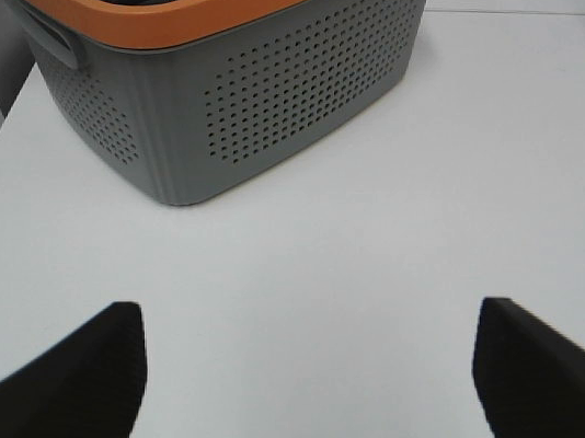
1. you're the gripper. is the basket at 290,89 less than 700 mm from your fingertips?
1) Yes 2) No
1
